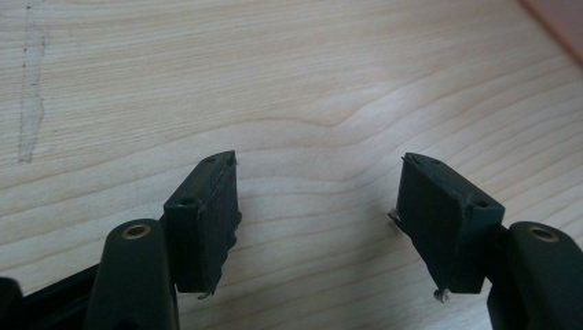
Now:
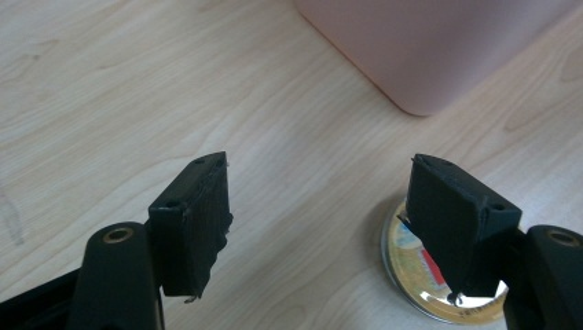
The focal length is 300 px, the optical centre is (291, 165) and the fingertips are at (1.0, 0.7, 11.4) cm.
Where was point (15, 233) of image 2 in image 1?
[27, 143]
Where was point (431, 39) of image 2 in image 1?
out of view
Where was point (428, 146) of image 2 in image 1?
out of view
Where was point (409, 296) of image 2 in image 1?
out of view
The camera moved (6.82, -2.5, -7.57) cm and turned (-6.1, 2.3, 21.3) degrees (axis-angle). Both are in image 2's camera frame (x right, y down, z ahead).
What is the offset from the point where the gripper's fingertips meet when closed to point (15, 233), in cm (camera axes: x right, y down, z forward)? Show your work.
In image 1: (27, 143)
Lens distortion: small
With the camera's turn undone = (27, 143) rotated by (6.1, -2.3, -21.3) degrees = (11, 213)
Shift in y = 213 - 233 = -20 px
Pixels from centre = 213 - 165 = 48 px
Depth = (focal length · move down - pixels from centre · move ahead) / shift = (300 · (-2.5) - 48 · (-7.57)) / (-20) = (-750 - (-363.36)) / (-20) = -386.64 / (-20) = 19.3 cm
Right of the camera ≈ -18.0 cm
Down from the camera ≈ 4.4 cm
From the fingertips = (right, down, depth) - fingertips = (-18.0, 4.4, 19.3) - (1.0, 0.7, 11.4) = (-19.0, 3.7, 7.9) cm
Between the fingers? no
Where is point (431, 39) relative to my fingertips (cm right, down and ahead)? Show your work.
In image 1: out of view, so can't triangulate
Depth by eye ≈ 14.1 cm
Right of the camera = (x - centre x) · depth / focal length = (431 - 291) · 14.1 / 300 = 6.6 cm
Down from the camera = (y - centre y) · depth / focal length = (39 - 165) · 14.1 / 300 = -5.9 cm
From the fingertips = (right, down, depth) - fingertips = (6.6, -5.9, 14.1) - (1.0, 0.7, 11.4) = (5.6, -6.6, 2.7) cm
Between the fingers? no
